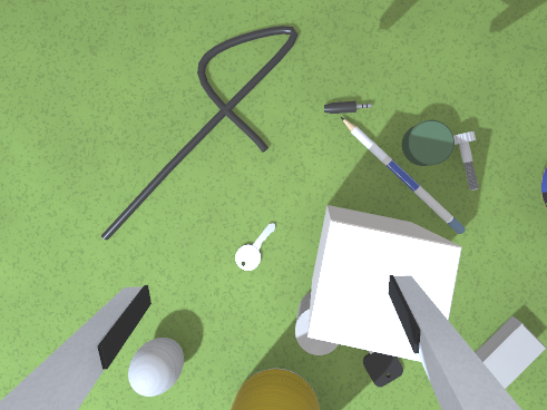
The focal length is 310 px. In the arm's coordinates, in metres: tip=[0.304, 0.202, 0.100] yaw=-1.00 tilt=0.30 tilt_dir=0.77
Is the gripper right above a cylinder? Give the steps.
Cylinder: pixel (428, 143)
Spot straight below the gripper: (302, 216)
Gap right in the image ~ 0.103 m
Gap up in the image ~ 0.059 m
Image right, in the arm's axes = (cos(yaw), sin(yaw)) = (cos(-1.00), sin(-1.00)) = (0.540, -0.841)
Image up, in the arm's axes = (-sin(yaw), cos(yaw)) = (0.841, 0.540)
Move = gap right * image right + gap up * image up = 0.103 * (0.540, -0.841) + 0.059 * (0.841, 0.540) = (0.105, -0.055) m
Goal = tip + move = (0.304, 0.202) + (0.105, -0.055) = (0.409, 0.147) m
Length of the move = sqrt(0.105**2 + (-0.055)**2) = 0.119 m
Lined up (within 0.02 m)? 0.119 >= 0.02, so no
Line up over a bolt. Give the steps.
Bolt: pixel (467, 157)
Spot straight below the gripper: (302, 216)
Gap right in the image ~ 0.138 m
Gap up in the image ~ 0.047 m
Image right, in the arm's axes = (cos(yaw), sin(yaw)) = (cos(-1.00), sin(-1.00)) = (0.540, -0.841)
Image up, in the arm's axes = (-sin(yaw), cos(yaw)) = (0.841, 0.540)
Move = gap right * image right + gap up * image up = 0.138 * (0.540, -0.841) + 0.047 * (0.841, 0.540) = (0.114, -0.091) m
Goal = tip + move = (0.304, 0.202) + (0.114, -0.091) = (0.418, 0.111) m
Length of the move = sqrt(0.114**2 + (-0.091)**2) = 0.146 m
Already lined up (within 0.02 m)? 0.146 >= 0.02, so no
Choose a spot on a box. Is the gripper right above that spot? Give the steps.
Box: pixel (364, 274)
Spot straight below the gripper: (302, 216)
Gap right in the image ~ 0.039 m
Gap up in the image ~ -0.021 m
Image right, in the arm's axes = (cos(yaw), sin(yaw)) = (cos(-1.00), sin(-1.00)) = (0.540, -0.841)
Image up, in the arm's axes = (-sin(yaw), cos(yaw)) = (0.841, 0.540)
Move = gap right * image right + gap up * image up = 0.039 * (0.540, -0.841) + (-0.021) * (0.841, 0.540) = (0.003, -0.044) m
Goal = tip + move = (0.304, 0.202) + (0.003, -0.044) = (0.307, 0.158) m
Length of the move = sqrt(0.003**2 + (-0.044)**2) = 0.044 m
Lined up (within 0.02 m)? 0.044 >= 0.02, so no
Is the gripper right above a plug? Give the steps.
Plug: pixel (344, 107)
Spot straight below the gripper: (302, 216)
Gap right in the image ~ 0.038 m
Gap up in the image ~ 0.093 m
Image right, in the arm's axes = (cos(yaw), sin(yaw)) = (cos(-1.00), sin(-1.00)) = (0.540, -0.841)
Image up, in the arm's axes = (-sin(yaw), cos(yaw)) = (0.841, 0.540)
Move = gap right * image right + gap up * image up = 0.038 * (0.540, -0.841) + 0.093 * (0.841, 0.540) = (0.099, 0.018) m
Goal = tip + move = (0.304, 0.202) + (0.099, 0.018) = (0.403, 0.220) m
Length of the move = sqrt(0.099**2 + 0.018**2) = 0.101 m
Lined up (within 0.02 m)? 0.101 >= 0.02, so no
